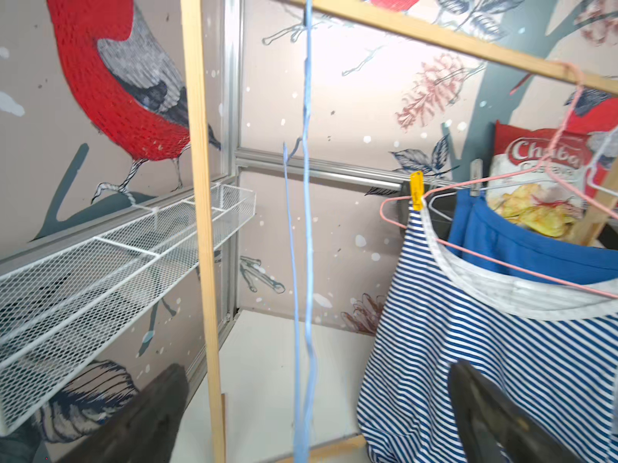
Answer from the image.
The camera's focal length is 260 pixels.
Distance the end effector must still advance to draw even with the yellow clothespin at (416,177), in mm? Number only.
323

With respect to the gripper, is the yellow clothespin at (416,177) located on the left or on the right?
right

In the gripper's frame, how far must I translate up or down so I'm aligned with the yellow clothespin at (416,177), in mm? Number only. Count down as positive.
29

